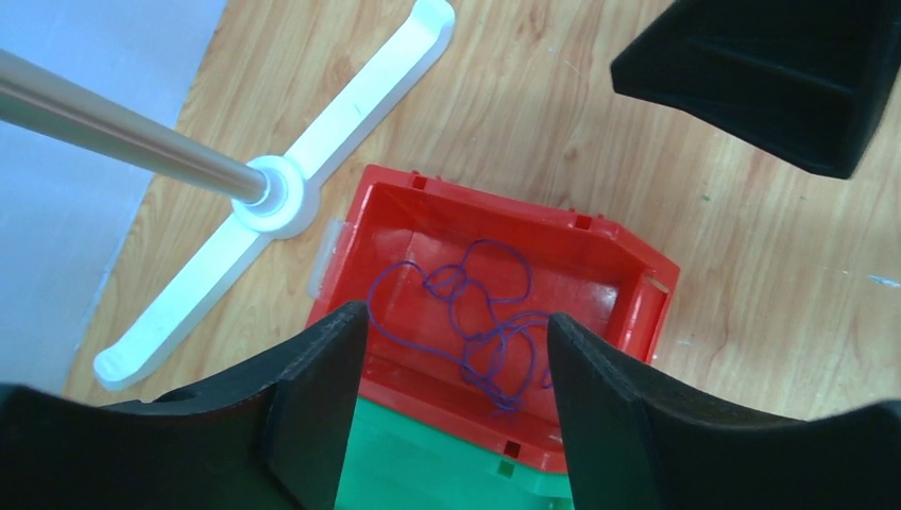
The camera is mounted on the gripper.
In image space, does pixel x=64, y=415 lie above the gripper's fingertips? No.
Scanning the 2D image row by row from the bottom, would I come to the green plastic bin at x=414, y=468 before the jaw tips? Yes.
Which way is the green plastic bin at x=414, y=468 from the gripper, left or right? Confirmed: left.
